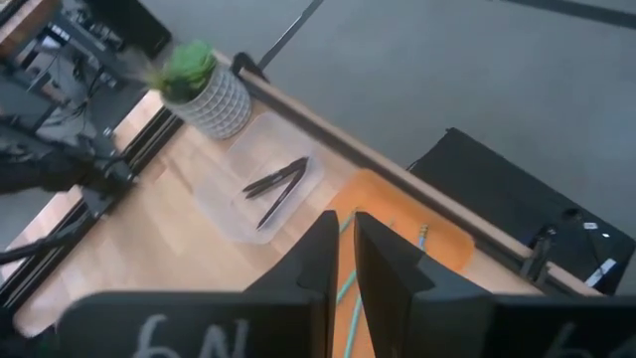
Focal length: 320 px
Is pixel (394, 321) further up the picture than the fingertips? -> no
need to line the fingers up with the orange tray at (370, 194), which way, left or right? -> right
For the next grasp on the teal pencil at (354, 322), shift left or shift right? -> right
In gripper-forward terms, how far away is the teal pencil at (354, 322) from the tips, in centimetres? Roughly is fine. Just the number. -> 25
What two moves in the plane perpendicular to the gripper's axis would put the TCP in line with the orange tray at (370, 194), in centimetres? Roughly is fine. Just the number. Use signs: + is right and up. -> 7, -14
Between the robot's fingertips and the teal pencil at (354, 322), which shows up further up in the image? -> the robot's fingertips
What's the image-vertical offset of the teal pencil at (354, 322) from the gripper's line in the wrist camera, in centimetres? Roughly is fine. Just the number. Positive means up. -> -29
